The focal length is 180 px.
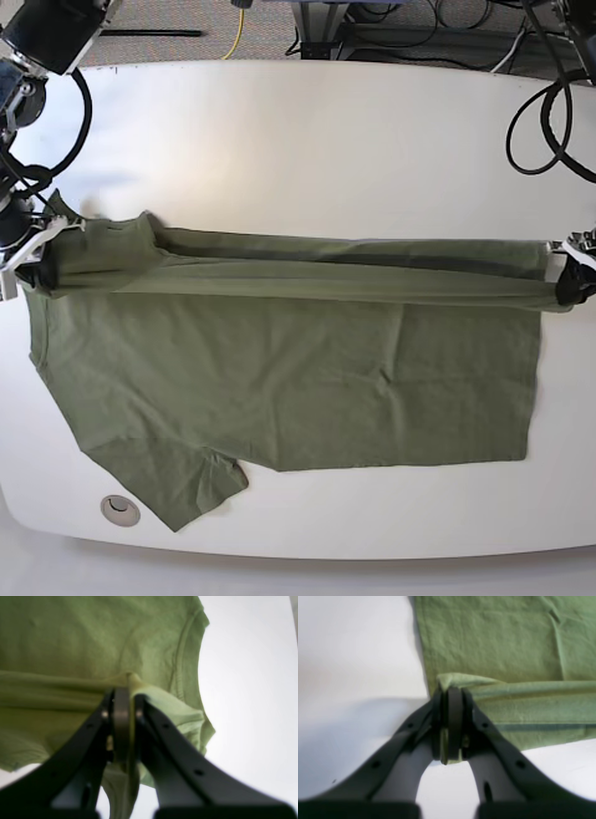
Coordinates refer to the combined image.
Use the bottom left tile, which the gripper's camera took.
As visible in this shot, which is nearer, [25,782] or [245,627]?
[25,782]

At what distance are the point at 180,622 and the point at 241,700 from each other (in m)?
0.12

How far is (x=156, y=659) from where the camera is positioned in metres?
0.22

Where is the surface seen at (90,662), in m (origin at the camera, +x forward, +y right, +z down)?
(0.214, -0.072, -0.055)

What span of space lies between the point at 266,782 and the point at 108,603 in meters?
0.29

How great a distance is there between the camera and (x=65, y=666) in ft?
0.68

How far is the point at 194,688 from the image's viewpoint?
0.22 metres

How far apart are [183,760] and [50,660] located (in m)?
0.21

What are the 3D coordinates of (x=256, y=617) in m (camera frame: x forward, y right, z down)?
(0.263, 0.146, -0.123)

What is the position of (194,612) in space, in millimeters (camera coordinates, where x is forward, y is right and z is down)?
(248, 60, -127)

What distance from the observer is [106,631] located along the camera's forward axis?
0.23 metres

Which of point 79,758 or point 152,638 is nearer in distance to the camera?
point 79,758

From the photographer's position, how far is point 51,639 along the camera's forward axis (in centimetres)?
21.4

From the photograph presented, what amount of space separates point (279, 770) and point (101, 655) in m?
0.24

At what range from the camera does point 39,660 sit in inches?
8.09

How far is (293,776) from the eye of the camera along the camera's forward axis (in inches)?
8.31

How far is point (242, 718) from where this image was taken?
22.2 cm

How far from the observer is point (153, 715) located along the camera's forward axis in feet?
0.30

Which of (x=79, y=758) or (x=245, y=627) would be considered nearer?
(x=79, y=758)

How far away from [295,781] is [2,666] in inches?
14.18

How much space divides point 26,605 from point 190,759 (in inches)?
11.11
